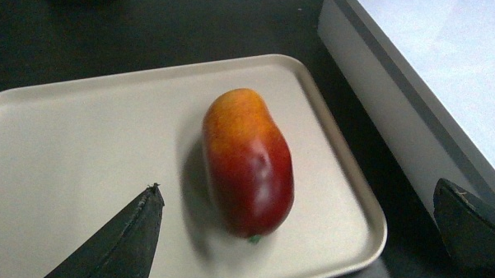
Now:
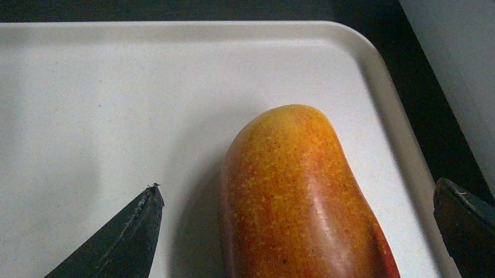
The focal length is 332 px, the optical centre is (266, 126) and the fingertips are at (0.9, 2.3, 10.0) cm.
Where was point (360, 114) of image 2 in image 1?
[296, 103]
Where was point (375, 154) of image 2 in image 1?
[306, 122]
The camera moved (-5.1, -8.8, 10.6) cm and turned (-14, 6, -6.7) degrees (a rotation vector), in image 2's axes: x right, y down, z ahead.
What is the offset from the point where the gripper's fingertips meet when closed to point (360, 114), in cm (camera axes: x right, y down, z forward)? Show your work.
Same point in image 1: (296, 103)
Lens distortion: small
With the camera's turn undone = (296, 103) rotated by (14, -6, 6.7) degrees = (269, 21)
Disparity in y = 21 - 114 = -93 px
Pixels from centre = 21 - 126 = -105 px
Depth = (focal length * move down - pixels from centre * move ahead) / disparity = (332 * (-8.8) - (-105) * 10.6) / (-93) = (-2921.6 - (-1113)) / (-93) = -1808.6 / (-93) = 19.4 cm
Right of the camera = (x - centre x) * depth / focal length = (360 - 266) * 19.4 / 332 = 5.5 cm
Down from the camera = (y - centre y) * depth / focal length = (114 - 126) * 19.4 / 332 = -0.7 cm
From the fingertips = (right, down, depth) - fingertips = (5.5, -0.7, 19.4) - (0.9, 2.3, 10.0) = (4.6, -3.0, 9.4) cm
Between the fingers? no
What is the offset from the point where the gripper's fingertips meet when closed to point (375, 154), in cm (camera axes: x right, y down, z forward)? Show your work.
Same point in image 1: (306, 122)
Lens distortion: small
With the camera's turn undone = (306, 122) rotated by (14, -6, 6.7) degrees = (277, 42)
Disparity in y = 42 - 154 = -112 px
Pixels from centre = 42 - 126 = -84 px
Depth = (focal length * move down - pixels from centre * move ahead) / disparity = (332 * (-8.8) - (-84) * 10.6) / (-112) = (-2921.6 - (-890.4)) / (-112) = -2031.2 / (-112) = 18.1 cm
Right of the camera = (x - centre x) * depth / focal length = (375 - 266) * 18.1 / 332 = 5.9 cm
Down from the camera = (y - centre y) * depth / focal length = (154 - 126) * 18.1 / 332 = 1.5 cm
From the fingertips = (right, down, depth) - fingertips = (5.9, 1.5, 18.1) - (0.9, 2.3, 10.0) = (5.0, -0.8, 8.1) cm
Between the fingers? no
